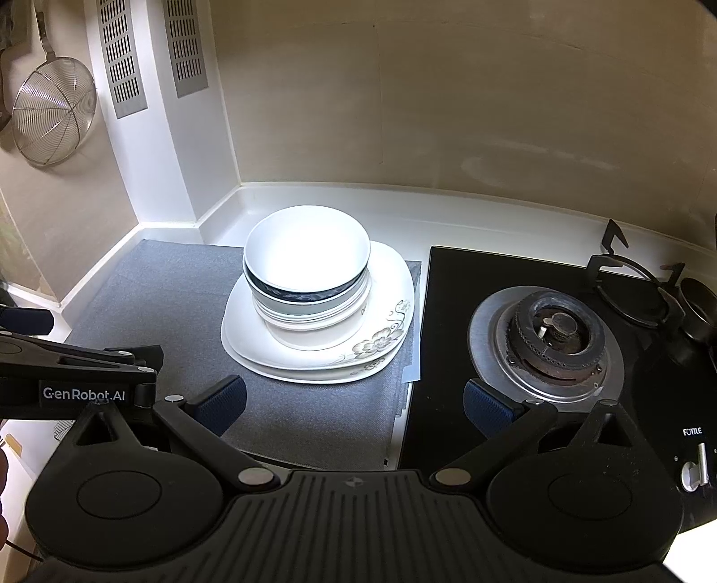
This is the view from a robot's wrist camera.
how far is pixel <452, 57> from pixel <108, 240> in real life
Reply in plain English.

I'd say 60.6 cm.

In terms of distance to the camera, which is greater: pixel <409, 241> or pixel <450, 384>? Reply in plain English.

Pixel <409, 241> lies farther out.

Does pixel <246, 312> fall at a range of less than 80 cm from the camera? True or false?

true

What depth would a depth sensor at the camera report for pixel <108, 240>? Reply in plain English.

I'd estimate 44.0 cm.

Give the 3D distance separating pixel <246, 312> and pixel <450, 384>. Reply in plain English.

Just about 23.8 cm.

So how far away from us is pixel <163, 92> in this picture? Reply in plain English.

33.9 cm.

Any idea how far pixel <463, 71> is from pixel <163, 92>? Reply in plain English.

It's about 42.2 cm.

